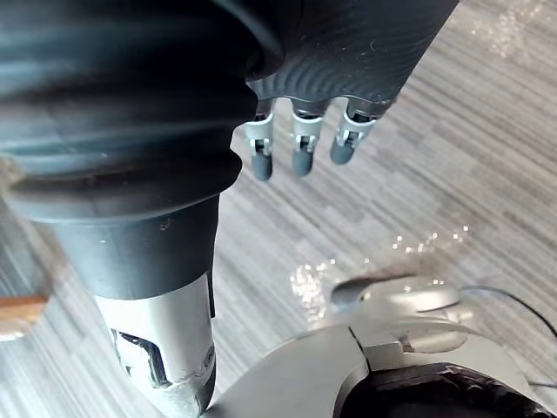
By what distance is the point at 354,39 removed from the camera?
0.077m

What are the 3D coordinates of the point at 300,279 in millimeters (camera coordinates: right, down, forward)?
(68, 140, 595)

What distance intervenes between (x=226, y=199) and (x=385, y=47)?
0.615 metres

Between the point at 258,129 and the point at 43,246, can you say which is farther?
the point at 43,246

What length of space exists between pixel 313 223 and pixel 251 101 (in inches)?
21.22

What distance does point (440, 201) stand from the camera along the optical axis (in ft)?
1.682

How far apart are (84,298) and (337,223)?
80.3cm

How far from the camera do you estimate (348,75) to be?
9.4 centimetres

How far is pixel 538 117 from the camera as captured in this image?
47.3 cm

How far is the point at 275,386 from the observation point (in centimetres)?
16.0

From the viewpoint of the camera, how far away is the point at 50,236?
2.967ft

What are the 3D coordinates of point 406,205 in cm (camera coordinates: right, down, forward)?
(27.7, -2.7, 53.1)

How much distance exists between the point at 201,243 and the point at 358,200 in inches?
20.86

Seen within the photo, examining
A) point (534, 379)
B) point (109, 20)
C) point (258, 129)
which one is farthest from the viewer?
point (534, 379)

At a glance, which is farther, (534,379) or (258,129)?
(534,379)

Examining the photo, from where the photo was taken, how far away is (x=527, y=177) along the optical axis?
1.542ft

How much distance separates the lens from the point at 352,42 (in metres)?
0.078

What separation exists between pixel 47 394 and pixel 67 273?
388mm

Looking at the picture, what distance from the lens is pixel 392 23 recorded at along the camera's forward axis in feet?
0.246

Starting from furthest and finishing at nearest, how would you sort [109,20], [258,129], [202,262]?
1. [258,129]
2. [202,262]
3. [109,20]

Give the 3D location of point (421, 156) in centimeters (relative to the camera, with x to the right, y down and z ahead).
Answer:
(30.9, -12.7, 53.4)

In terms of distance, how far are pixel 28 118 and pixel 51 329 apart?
3.649 ft

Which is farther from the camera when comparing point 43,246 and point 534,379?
point 43,246
